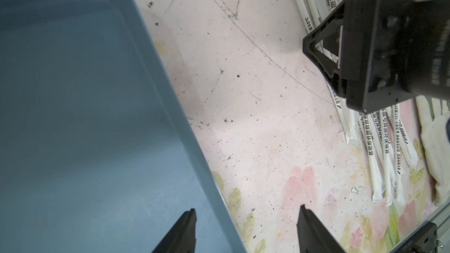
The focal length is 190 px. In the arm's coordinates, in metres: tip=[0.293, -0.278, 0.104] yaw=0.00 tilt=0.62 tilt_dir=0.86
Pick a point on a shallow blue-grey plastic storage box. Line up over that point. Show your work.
Shallow blue-grey plastic storage box: at (97, 169)
Where the gripper would land: (219, 186)
Offset right in the picture: about -0.082 m
Offset up in the picture: about 0.015 m
Picture right, in the arm's axes = (cos(yaw), sin(yaw)) = (cos(0.00), sin(0.00)) = (1.000, 0.000)
Picture up, in the arm's axes = (-sin(yaw), cos(yaw)) = (0.000, 1.000)
Move = offset right * picture right + offset up * picture up = -0.082 * (1.000, 0.000) + 0.015 * (0.000, 1.000) = (-0.082, 0.015) m
Target = tip + move = (0.293, -0.278) + (-0.082, 0.015) = (0.211, -0.263) m
Length of the move = sqrt((-0.082)^2 + 0.015^2) = 0.083 m
Lined up already (within 0.02 m)? 0.083 >= 0.02, so no
